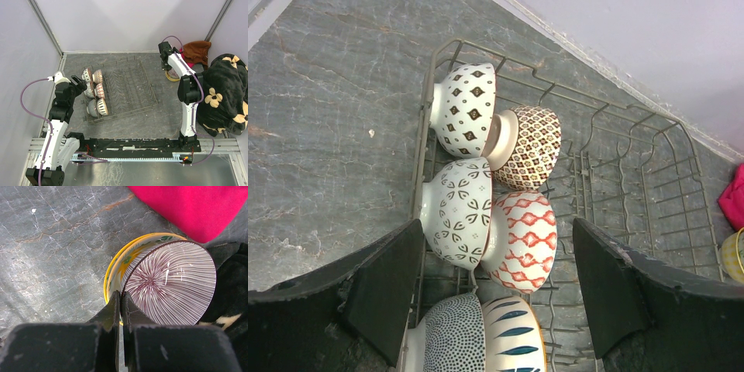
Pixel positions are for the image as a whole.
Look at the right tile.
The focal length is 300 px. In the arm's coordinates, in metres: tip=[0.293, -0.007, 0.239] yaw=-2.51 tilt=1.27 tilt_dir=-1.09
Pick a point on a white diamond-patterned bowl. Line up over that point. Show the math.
White diamond-patterned bowl: pixel (467, 108)
Spot straight below the gripper: (409, 265)
Gap right in the picture ~ 0.021 m
Gap up in the picture ~ 0.142 m
Picture right, in the arm's axes = (cos(yaw), sin(yaw)) = (cos(-2.51), sin(-2.51)) = (-0.807, -0.590)
Picture up, in the arm's axes = (-sin(yaw), cos(yaw)) = (0.590, -0.807)
Move = gap right * picture right + gap up * picture up = 0.021 * (-0.807, -0.590) + 0.142 * (0.590, -0.807) = (0.067, -0.127) m
Goal = tip + move = (0.293, -0.007) + (0.067, -0.127) = (0.360, -0.134) m
Distance to move = sqrt(0.067**2 + (-0.127)**2) = 0.144 m
Lined up to begin with (within 0.02 m)? 0.144 >= 0.02, so no
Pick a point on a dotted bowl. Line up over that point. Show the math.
Dotted bowl: pixel (446, 337)
Spot straight below the gripper: (409, 265)
Gap right in the picture ~ 0.016 m
Gap up in the picture ~ -0.064 m
Picture right, in the arm's axes = (cos(yaw), sin(yaw)) = (cos(-2.51), sin(-2.51)) = (-0.807, -0.590)
Picture up, in the arm's axes = (-sin(yaw), cos(yaw)) = (0.590, -0.807)
Move = gap right * picture right + gap up * picture up = 0.016 * (-0.807, -0.590) + (-0.064) * (0.590, -0.807) = (-0.051, 0.042) m
Goal = tip + move = (0.293, -0.007) + (-0.051, 0.042) = (0.242, 0.035) m
Distance to move = sqrt((-0.051)**2 + 0.042**2) = 0.066 m
Lined up to begin with (within 0.02 m)? 0.066 >= 0.02, so no
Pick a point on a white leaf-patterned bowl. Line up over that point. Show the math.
White leaf-patterned bowl: pixel (458, 213)
Spot straight below the gripper: (409, 265)
Gap right in the picture ~ 0.018 m
Gap up in the picture ~ 0.035 m
Picture right, in the arm's axes = (cos(yaw), sin(yaw)) = (cos(-2.51), sin(-2.51)) = (-0.807, -0.590)
Picture up, in the arm's axes = (-sin(yaw), cos(yaw)) = (0.590, -0.807)
Move = gap right * picture right + gap up * picture up = 0.018 * (-0.807, -0.590) + 0.035 * (0.590, -0.807) = (0.006, -0.039) m
Goal = tip + move = (0.293, -0.007) + (0.006, -0.039) = (0.299, -0.046) m
Distance to move = sqrt(0.006**2 + (-0.039)**2) = 0.039 m
Lined up to begin with (within 0.02 m)? 0.039 >= 0.02, so no
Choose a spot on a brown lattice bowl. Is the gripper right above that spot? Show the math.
Brown lattice bowl: pixel (534, 148)
Spot straight below the gripper: (409, 265)
Gap right in the picture ~ 0.101 m
Gap up in the picture ~ 0.117 m
Picture right, in the arm's axes = (cos(yaw), sin(yaw)) = (cos(-2.51), sin(-2.51)) = (-0.807, -0.590)
Picture up, in the arm's axes = (-sin(yaw), cos(yaw)) = (0.590, -0.807)
Move = gap right * picture right + gap up * picture up = 0.101 * (-0.807, -0.590) + 0.117 * (0.590, -0.807) = (-0.012, -0.154) m
Goal = tip + move = (0.293, -0.007) + (-0.012, -0.154) = (0.281, -0.161) m
Distance to move = sqrt((-0.012)**2 + (-0.154)**2) = 0.154 m
Lined up (within 0.02 m)? 0.154 >= 0.02, so no
